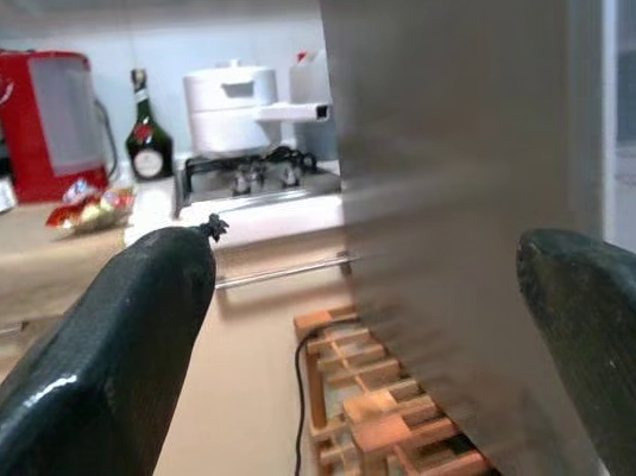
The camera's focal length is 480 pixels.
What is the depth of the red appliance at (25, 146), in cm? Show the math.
Physical size ≈ 26.5 cm
Endpoints: (14, 52), (32, 200)
Size in the image = √((32 − 14)² + (200 − 52)²) = 149 px
Depth = focal length × physical size ÷ size in the image = 480 × 26.5 ÷ 149 = 85.4 cm
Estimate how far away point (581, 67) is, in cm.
25.5
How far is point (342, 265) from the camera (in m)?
0.722
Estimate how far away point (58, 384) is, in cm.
5.6
